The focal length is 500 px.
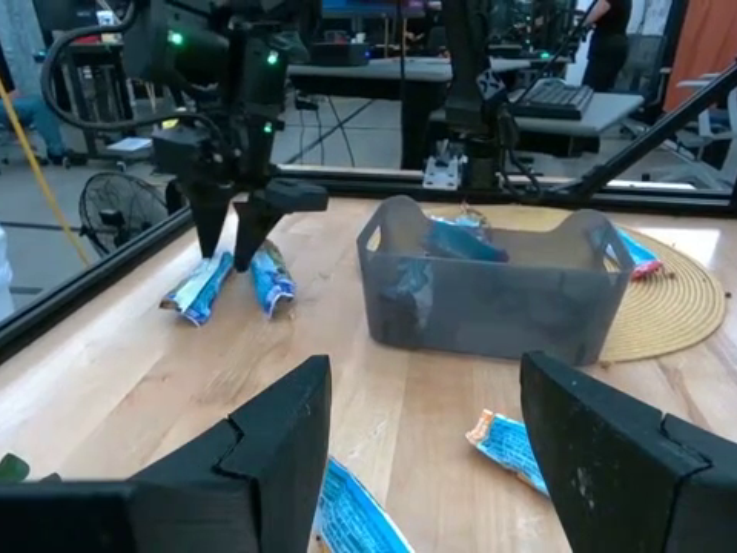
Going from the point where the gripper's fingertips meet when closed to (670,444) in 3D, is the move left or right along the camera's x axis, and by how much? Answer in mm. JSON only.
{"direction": "right", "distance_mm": 28}

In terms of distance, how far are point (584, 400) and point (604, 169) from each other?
2.291 ft

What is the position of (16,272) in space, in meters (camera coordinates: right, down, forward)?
(-1.808, -0.020, 2.551)

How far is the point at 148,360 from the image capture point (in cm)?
38.8

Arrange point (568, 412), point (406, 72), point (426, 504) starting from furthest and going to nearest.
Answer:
point (406, 72) → point (426, 504) → point (568, 412)

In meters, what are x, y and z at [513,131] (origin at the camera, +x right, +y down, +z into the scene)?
(0.205, -0.205, 0.699)

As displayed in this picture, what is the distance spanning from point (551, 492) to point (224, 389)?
0.989 ft

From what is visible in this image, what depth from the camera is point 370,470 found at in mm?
290

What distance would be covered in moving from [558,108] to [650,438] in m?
1.052

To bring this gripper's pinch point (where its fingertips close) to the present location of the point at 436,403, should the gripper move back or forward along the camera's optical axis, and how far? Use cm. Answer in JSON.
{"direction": "forward", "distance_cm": 23.2}

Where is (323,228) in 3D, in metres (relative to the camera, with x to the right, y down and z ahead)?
(-0.058, -0.062, 0.641)

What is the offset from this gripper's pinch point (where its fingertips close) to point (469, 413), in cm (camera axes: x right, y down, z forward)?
(5.6, 7.2, 22.2)

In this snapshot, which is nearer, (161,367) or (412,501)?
(412,501)

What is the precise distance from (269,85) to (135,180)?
166.4 centimetres

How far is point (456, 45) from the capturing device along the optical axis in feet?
2.059

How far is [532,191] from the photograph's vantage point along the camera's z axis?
720 millimetres

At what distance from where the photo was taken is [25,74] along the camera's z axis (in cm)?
420.5

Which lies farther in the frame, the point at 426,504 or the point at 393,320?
the point at 393,320

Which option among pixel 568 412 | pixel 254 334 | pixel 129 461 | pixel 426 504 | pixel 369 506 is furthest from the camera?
pixel 254 334

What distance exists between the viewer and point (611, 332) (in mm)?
415

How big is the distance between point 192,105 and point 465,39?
1.197ft

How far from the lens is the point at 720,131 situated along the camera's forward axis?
3.337 m

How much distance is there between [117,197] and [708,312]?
1.989 m

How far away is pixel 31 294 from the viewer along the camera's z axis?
2.341 metres

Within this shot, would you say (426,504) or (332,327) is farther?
(332,327)

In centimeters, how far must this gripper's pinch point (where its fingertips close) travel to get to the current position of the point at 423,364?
27.5

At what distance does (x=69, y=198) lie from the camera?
3431 millimetres
